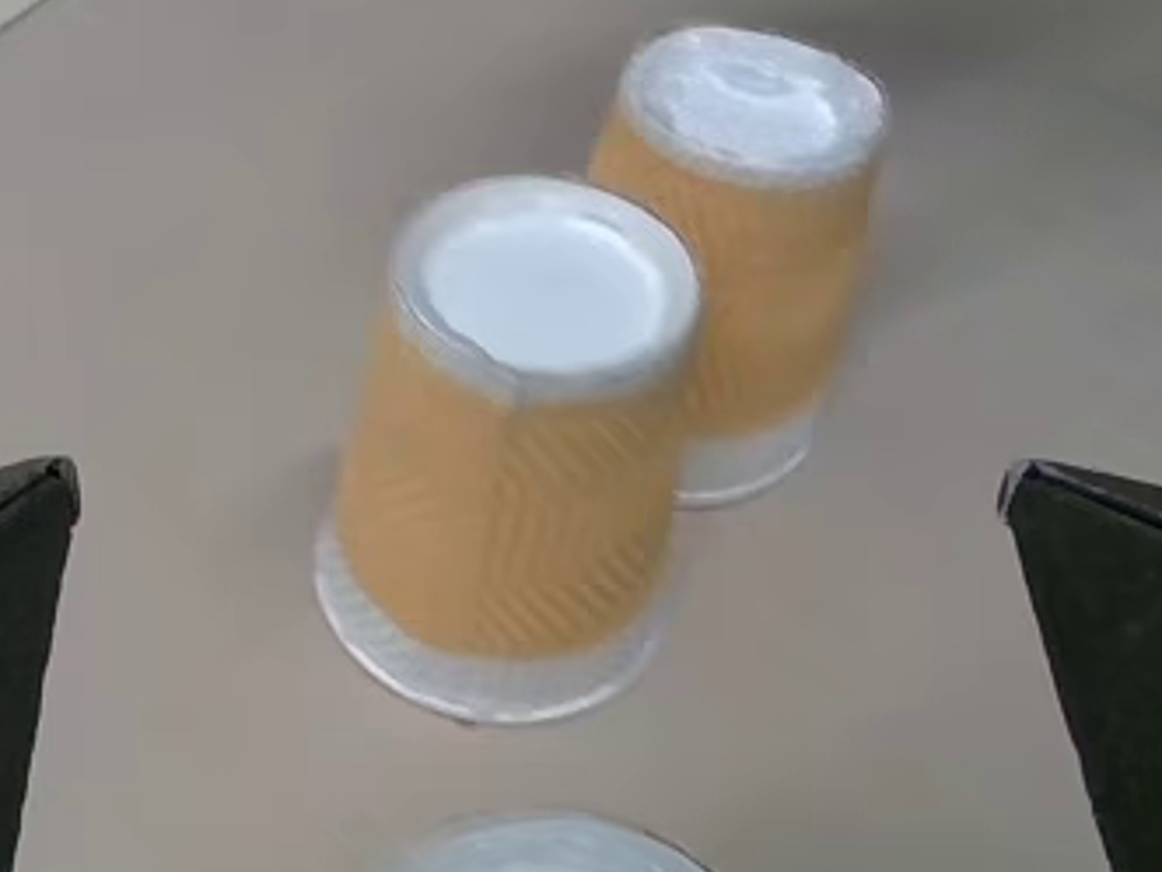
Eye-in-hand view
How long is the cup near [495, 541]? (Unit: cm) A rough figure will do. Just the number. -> 10
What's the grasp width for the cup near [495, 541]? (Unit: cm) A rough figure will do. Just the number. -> 6
